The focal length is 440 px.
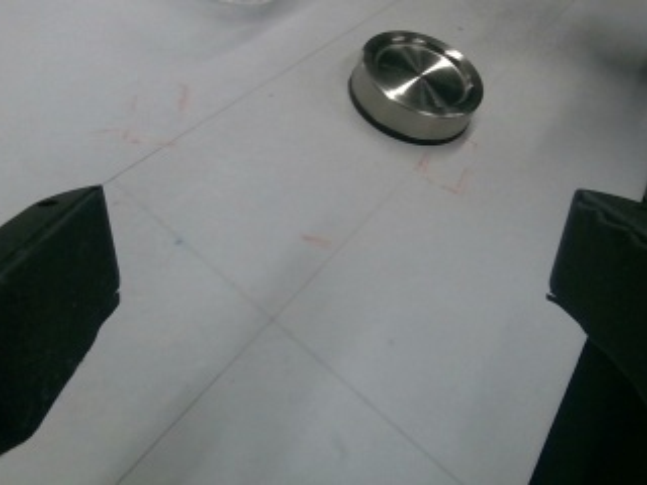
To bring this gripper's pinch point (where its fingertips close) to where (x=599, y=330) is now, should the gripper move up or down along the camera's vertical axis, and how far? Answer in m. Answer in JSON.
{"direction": "down", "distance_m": 0.020}

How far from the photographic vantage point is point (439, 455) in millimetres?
157

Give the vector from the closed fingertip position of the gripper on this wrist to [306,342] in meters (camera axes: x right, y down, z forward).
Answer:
(-0.007, 0.043, 0.060)

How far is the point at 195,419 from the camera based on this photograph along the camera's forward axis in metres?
0.144

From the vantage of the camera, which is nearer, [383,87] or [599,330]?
[599,330]

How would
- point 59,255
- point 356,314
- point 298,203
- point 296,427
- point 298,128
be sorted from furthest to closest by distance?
point 298,128 → point 298,203 → point 356,314 → point 296,427 → point 59,255

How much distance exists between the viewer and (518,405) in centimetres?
17.4

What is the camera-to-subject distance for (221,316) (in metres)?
0.165

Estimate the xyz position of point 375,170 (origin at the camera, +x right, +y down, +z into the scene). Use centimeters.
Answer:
(2.6, -3.6, 22.2)

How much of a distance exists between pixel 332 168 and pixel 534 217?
4.27 inches

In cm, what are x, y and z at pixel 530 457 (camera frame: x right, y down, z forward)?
(7.7, 8.0, 16.4)

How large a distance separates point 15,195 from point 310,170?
12.6cm

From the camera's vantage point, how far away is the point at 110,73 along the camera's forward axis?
0.711 ft

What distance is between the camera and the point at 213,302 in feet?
0.549

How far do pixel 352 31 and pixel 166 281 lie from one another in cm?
20.6

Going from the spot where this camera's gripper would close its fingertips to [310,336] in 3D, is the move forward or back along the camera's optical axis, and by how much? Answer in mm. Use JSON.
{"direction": "forward", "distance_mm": 61}

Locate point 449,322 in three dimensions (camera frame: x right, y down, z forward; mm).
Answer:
(53, 34, 187)

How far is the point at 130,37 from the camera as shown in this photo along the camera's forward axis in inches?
9.22

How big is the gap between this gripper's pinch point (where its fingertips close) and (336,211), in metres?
0.096

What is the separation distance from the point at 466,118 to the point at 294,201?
0.107 metres

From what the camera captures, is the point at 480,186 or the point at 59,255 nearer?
the point at 59,255

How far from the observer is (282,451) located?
0.146 meters

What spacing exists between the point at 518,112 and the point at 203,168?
0.197m

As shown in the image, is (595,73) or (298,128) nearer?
(298,128)

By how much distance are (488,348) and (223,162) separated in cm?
14.2

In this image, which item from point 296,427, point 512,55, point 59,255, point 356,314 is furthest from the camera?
point 512,55

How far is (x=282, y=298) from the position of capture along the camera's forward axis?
0.175m
